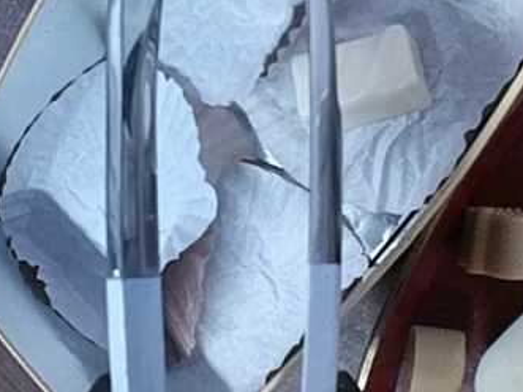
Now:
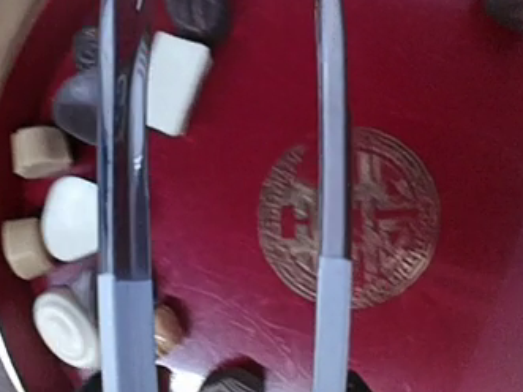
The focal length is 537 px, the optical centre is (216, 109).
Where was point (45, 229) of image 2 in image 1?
[479, 362]
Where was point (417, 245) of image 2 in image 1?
out of view
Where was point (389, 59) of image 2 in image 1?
out of view
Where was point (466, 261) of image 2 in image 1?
out of view
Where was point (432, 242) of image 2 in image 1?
out of view
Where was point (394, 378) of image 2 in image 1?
out of view
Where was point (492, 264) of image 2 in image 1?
out of view
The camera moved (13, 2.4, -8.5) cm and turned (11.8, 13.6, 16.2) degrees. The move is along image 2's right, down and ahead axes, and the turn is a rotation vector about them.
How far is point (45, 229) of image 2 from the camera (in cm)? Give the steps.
Same point in image 1: (479, 362)
Lens distortion: too large to triangulate
Depth by eye ≈ 20.5 cm
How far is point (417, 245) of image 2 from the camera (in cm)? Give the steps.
Same point in image 1: out of view, so can't triangulate
Depth by eye ≈ 19.0 cm
